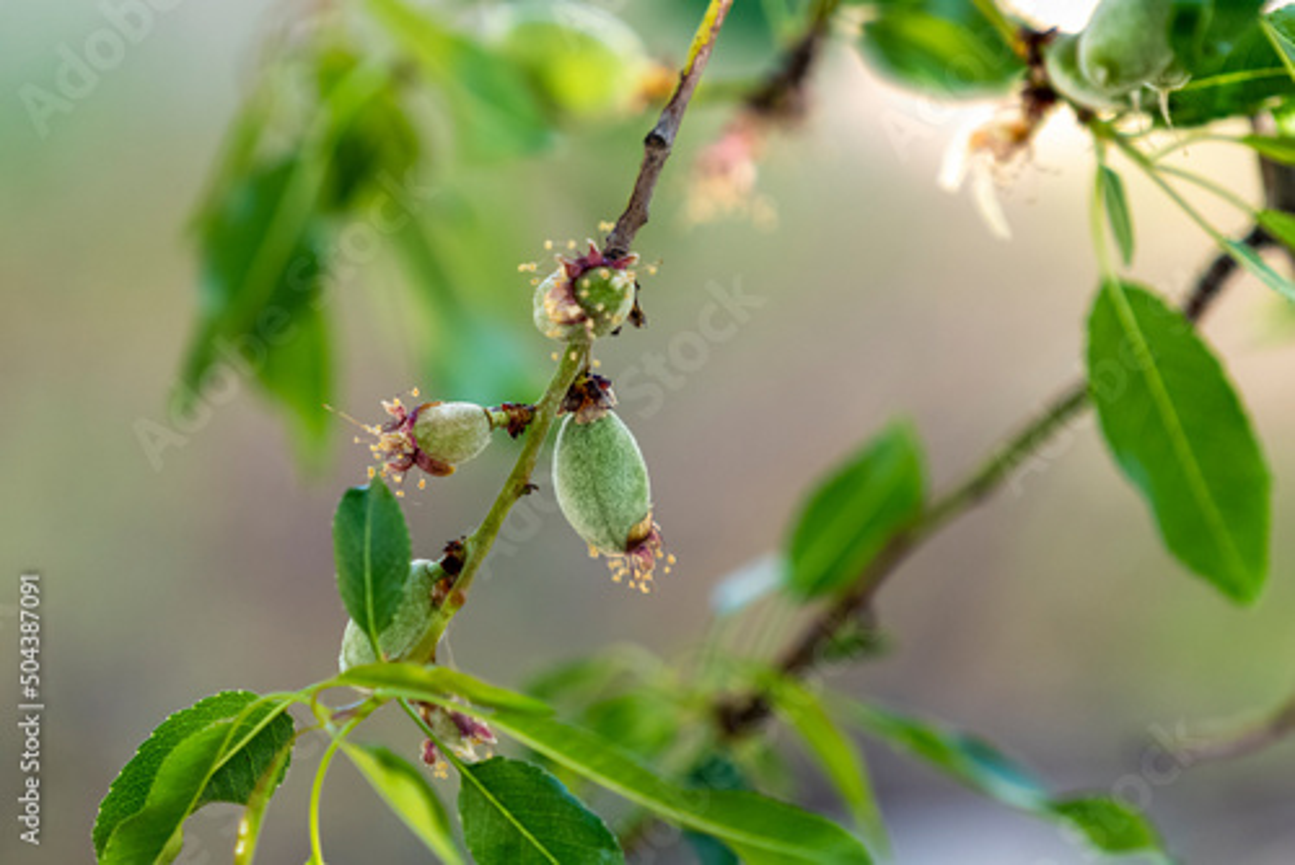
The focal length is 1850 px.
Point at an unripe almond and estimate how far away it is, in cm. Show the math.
Pixel: (607, 495)
Edge pixels: (573, 415), (643, 589)
Apparent span = sqrt((643 - 573)^2 + (589 - 415)^2) = 188 px
True span: about 1.7 cm
Distance = focal length * true span / apparent span = 1850 * 1.7 / 188 = 16.7 cm
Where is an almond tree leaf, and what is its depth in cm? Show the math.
Pixel: (1182, 438)
Edge pixels: (1109, 283), (1254, 596)
Apparent span = sqrt((1254 - 1109)^2 + (596 - 283)^2) = 345 px
True span: about 3.6 cm
Distance = focal length * true span / apparent span = 1850 * 3.6 / 345 = 19.3 cm
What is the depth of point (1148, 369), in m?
0.195
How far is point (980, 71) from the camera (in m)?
0.215
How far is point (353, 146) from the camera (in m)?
0.280
